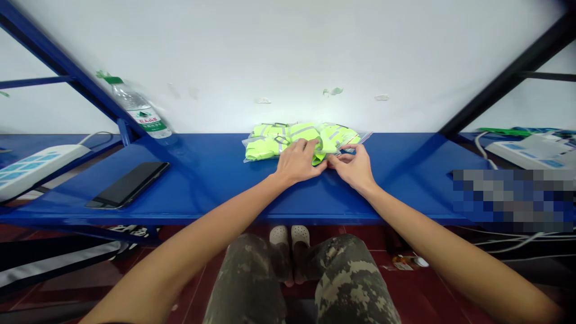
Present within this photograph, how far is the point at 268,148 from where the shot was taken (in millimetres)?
375

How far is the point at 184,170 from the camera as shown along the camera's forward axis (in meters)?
0.65

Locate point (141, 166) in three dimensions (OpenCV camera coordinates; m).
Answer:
(-0.398, 0.012, 0.385)

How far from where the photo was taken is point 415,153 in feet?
1.93

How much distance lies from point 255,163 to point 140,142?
498mm

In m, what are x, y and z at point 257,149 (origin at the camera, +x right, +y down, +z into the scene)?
(-0.078, -0.045, 0.369)

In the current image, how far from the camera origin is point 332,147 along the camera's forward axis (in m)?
0.33

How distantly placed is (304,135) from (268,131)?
0.15 m

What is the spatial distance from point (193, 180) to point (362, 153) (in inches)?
27.90

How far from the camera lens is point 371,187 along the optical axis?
0.25 metres

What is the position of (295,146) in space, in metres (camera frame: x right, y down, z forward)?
(0.017, -0.047, 0.307)

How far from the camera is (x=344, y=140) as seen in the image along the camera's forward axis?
401mm

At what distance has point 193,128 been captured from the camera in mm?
534

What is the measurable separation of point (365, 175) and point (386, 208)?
76 mm

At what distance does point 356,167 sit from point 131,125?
733 mm

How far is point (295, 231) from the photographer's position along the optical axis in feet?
2.84

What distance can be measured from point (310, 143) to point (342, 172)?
0.332ft

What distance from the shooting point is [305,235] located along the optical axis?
2.798ft
